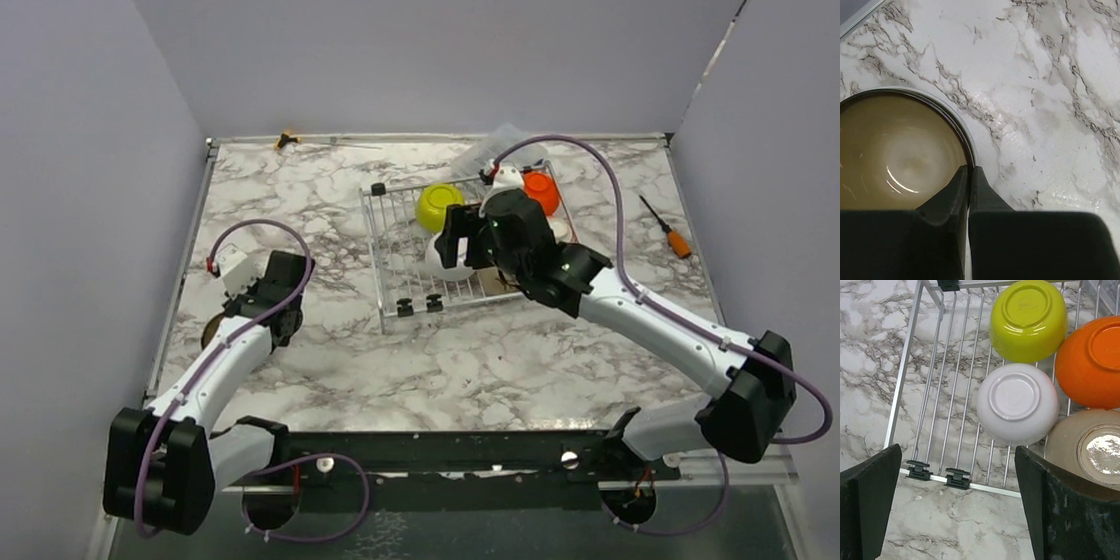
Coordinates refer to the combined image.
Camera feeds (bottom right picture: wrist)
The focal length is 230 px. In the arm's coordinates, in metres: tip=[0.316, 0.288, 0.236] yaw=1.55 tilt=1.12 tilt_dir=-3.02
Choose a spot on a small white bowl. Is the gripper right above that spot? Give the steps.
Small white bowl: at (1017, 402)
Where the gripper would land: (1003, 465)
Gap right in the image: about 0.035 m
Gap up in the image: about 0.067 m
Image right, in the arm's axes = (cos(yaw), sin(yaw)) = (cos(1.55), sin(1.55)) = (0.021, 1.000)
Image up, in the arm's axes = (-sin(yaw), cos(yaw)) = (-1.000, 0.021)
Move = gap right * image right + gap up * image up = 0.035 * (0.021, 1.000) + 0.067 * (-1.000, 0.021) = (-0.066, 0.036) m
Target = tip + move = (0.316, 0.288) + (-0.066, 0.036) = (0.250, 0.324) m
Distance to move = sqrt((-0.066)^2 + 0.036^2) = 0.075 m
Lined up (within 0.02 m)? 0.075 >= 0.02, so no
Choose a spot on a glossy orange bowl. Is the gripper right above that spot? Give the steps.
Glossy orange bowl: at (1103, 361)
Where the gripper would land: (1003, 465)
Gap right in the image: about 0.129 m
Gap up in the image: about 0.103 m
Image right, in the arm's axes = (cos(yaw), sin(yaw)) = (cos(1.55), sin(1.55)) = (0.021, 1.000)
Image up, in the arm's axes = (-sin(yaw), cos(yaw)) = (-1.000, 0.021)
Move = gap right * image right + gap up * image up = 0.129 * (0.021, 1.000) + 0.103 * (-1.000, 0.021) = (-0.100, 0.131) m
Target = tip + move = (0.316, 0.288) + (-0.100, 0.131) = (0.216, 0.419) m
Distance to move = sqrt((-0.100)^2 + 0.131^2) = 0.165 m
Lined up (within 0.02 m)? 0.165 >= 0.02, so no
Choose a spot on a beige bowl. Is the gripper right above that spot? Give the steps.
Beige bowl: at (1103, 452)
Where the gripper would land: (1003, 465)
Gap right in the image: about 0.115 m
Gap up in the image: about 0.005 m
Image right, in the arm's axes = (cos(yaw), sin(yaw)) = (cos(1.55), sin(1.55)) = (0.021, 1.000)
Image up, in the arm's axes = (-sin(yaw), cos(yaw)) = (-1.000, 0.021)
Move = gap right * image right + gap up * image up = 0.115 * (0.021, 1.000) + 0.005 * (-1.000, 0.021) = (-0.003, 0.115) m
Target = tip + move = (0.316, 0.288) + (-0.003, 0.115) = (0.313, 0.403) m
Distance to move = sqrt((-0.003)^2 + 0.115^2) = 0.115 m
Lined up (within 0.02 m)? 0.115 >= 0.02, so no
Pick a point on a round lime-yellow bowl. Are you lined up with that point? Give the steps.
Round lime-yellow bowl: at (1029, 318)
Where the gripper would land: (1003, 465)
Gap right in the image: about 0.056 m
Gap up in the image: about 0.173 m
Image right, in the arm's axes = (cos(yaw), sin(yaw)) = (cos(1.55), sin(1.55)) = (0.021, 1.000)
Image up, in the arm's axes = (-sin(yaw), cos(yaw)) = (-1.000, 0.021)
Move = gap right * image right + gap up * image up = 0.056 * (0.021, 1.000) + 0.173 * (-1.000, 0.021) = (-0.172, 0.060) m
Target = tip + move = (0.316, 0.288) + (-0.172, 0.060) = (0.144, 0.348) m
Distance to move = sqrt((-0.172)^2 + 0.060^2) = 0.182 m
Lined up (within 0.02 m)? 0.182 >= 0.02, so no
